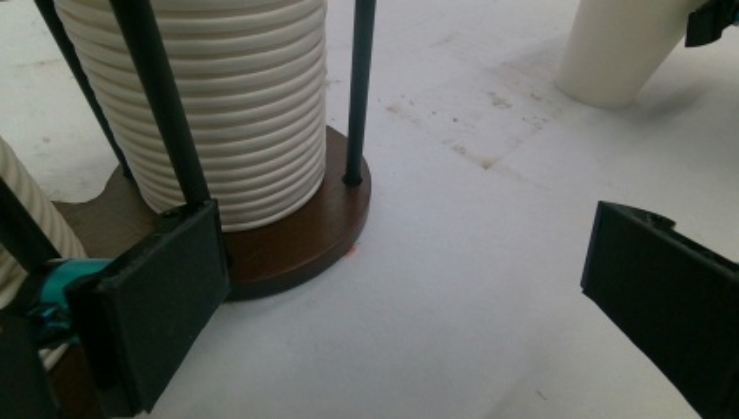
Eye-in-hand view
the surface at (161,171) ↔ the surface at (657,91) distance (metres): 0.34
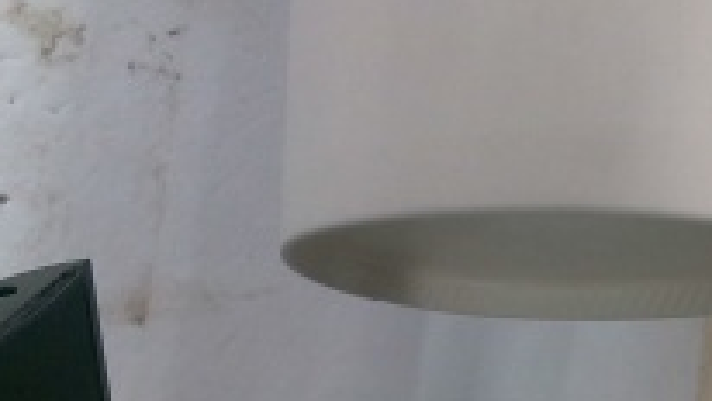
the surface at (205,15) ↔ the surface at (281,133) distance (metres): 0.04
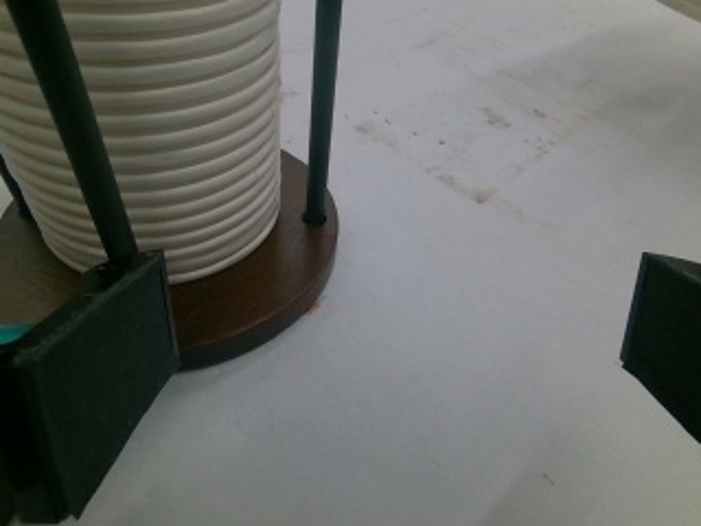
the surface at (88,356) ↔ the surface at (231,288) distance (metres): 0.08
